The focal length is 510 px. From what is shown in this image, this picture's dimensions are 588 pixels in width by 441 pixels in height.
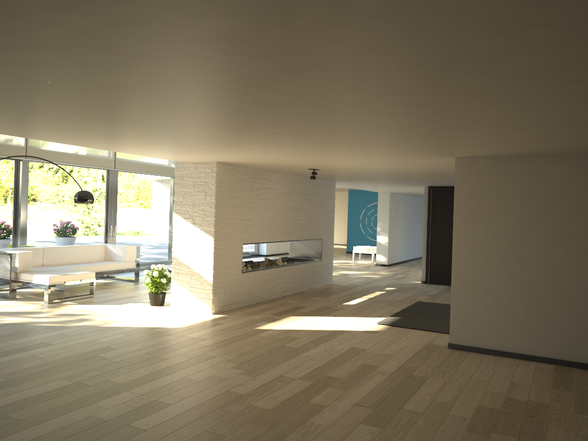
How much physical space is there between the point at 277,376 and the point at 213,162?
3.20 metres

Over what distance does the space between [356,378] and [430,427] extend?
0.98m

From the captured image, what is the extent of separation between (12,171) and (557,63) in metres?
8.61

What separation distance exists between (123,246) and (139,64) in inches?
285

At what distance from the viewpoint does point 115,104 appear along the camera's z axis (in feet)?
10.1

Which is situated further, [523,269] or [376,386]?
[523,269]

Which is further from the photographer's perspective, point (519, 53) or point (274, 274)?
point (274, 274)

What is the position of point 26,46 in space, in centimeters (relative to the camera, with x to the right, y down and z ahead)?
(-105, -66, 200)

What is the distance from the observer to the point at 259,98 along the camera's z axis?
9.17 ft

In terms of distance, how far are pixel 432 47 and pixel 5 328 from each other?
5370mm

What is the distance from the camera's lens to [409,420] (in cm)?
332

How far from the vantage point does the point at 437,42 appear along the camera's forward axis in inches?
71.2

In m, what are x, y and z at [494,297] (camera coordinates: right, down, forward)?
(1.96, 0.82, 4.99)

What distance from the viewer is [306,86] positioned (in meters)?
2.50

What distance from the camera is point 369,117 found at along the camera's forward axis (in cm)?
324

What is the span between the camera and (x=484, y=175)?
5045 millimetres

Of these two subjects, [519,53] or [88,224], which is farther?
[88,224]

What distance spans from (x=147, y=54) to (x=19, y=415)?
2.50m

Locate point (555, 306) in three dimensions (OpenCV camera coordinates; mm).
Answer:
(2431, 864, 4733)

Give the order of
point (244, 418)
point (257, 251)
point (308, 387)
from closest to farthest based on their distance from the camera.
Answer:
point (244, 418), point (308, 387), point (257, 251)

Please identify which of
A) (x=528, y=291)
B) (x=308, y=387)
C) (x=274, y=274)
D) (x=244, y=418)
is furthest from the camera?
(x=274, y=274)

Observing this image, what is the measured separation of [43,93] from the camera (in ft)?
9.36

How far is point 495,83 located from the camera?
7.66 ft
